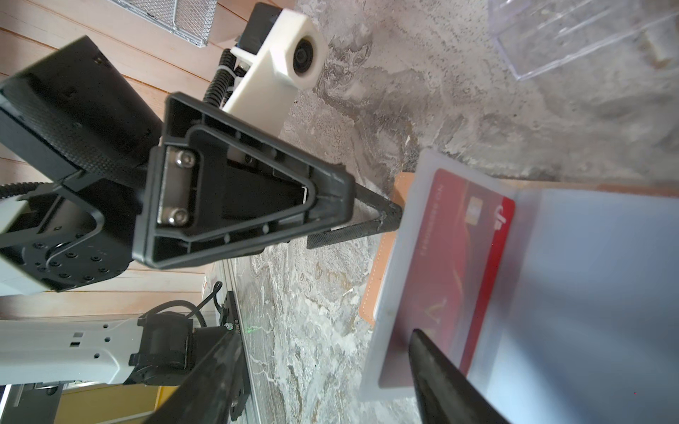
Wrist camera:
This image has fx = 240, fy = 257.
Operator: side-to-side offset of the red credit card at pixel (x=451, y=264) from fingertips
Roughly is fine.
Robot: Right 5 centimeters.
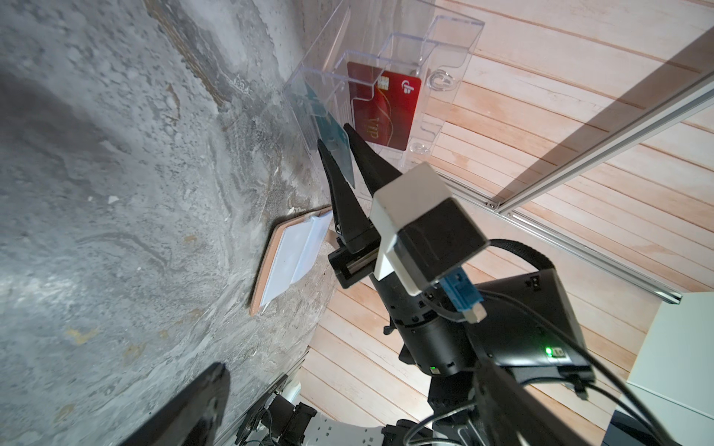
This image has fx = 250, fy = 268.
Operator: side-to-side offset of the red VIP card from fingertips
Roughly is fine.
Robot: Right 3 centimeters.
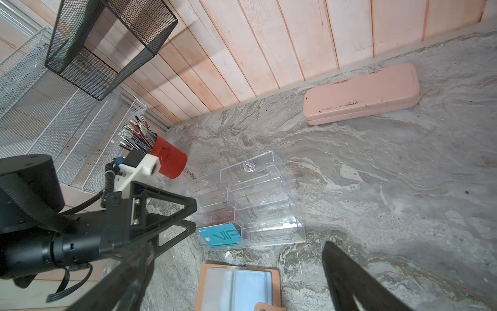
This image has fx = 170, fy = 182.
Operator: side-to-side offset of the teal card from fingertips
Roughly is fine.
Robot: Left 3 centimeters.
